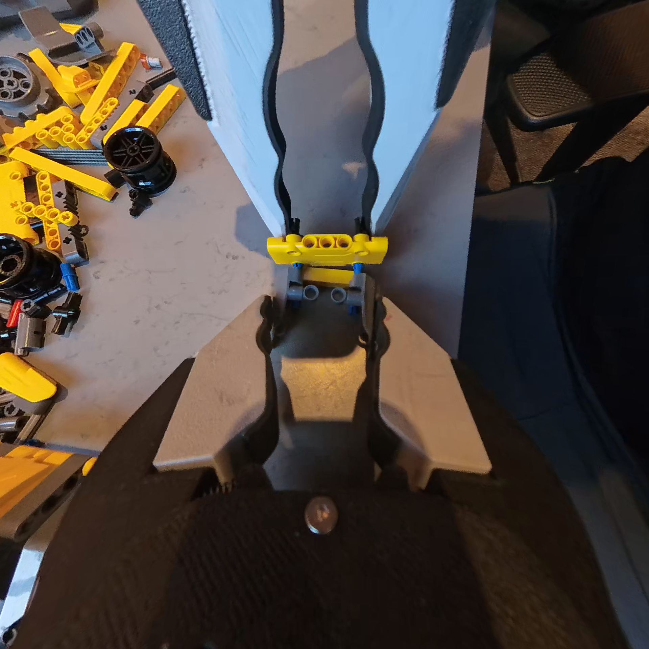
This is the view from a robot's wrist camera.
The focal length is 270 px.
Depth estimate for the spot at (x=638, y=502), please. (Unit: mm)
I'd say 216 millimetres.

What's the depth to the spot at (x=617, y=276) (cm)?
The spot at (x=617, y=276) sits about 21.6 centimetres away.

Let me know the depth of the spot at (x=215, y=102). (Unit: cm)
Its depth is about 9.1 centimetres.

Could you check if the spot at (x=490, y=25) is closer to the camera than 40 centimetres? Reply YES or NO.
YES

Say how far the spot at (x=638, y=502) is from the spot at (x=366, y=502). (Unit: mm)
Just about 311 millimetres.

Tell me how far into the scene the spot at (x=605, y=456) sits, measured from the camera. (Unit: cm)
The depth is 22.6 centimetres.

